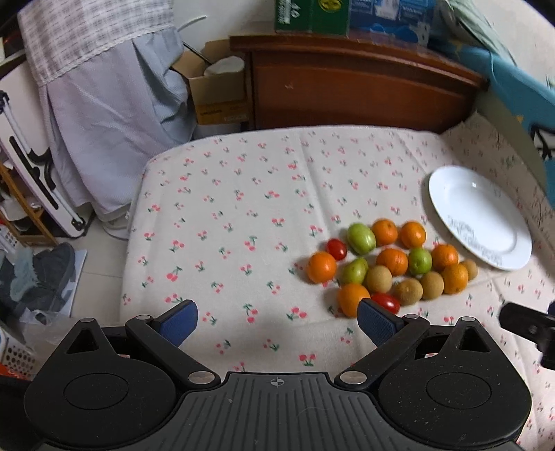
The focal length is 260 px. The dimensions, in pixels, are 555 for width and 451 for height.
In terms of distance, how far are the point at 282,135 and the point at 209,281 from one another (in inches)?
10.47

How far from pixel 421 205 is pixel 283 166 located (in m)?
0.199

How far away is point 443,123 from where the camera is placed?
41.5 centimetres

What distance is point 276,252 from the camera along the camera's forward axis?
266 mm

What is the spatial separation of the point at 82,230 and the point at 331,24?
0.890 m

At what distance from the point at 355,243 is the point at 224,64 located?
623 mm

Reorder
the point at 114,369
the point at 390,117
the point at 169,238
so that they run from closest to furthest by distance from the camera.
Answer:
1. the point at 114,369
2. the point at 169,238
3. the point at 390,117

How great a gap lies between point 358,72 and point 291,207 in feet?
0.910

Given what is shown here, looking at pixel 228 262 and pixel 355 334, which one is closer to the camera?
pixel 355 334

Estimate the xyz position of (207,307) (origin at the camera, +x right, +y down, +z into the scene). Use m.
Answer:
(-0.065, 0.063, 0.228)

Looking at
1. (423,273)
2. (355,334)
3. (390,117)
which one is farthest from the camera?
(390,117)

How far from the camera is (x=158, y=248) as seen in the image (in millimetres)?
264

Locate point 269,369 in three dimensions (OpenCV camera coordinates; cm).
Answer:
(-0.8, 10.7, 19.4)

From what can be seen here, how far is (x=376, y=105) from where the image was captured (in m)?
0.408

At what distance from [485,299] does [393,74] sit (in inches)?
15.05

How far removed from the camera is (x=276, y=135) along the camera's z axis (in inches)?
15.46

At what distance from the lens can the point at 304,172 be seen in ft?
1.117

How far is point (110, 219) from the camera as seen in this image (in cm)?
62.6

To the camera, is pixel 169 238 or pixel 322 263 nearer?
pixel 322 263

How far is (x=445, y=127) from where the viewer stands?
420 millimetres

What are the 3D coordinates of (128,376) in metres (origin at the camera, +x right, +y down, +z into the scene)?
(-0.041, 0.037, 0.054)

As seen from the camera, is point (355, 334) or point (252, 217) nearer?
point (355, 334)

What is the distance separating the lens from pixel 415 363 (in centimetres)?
6.1
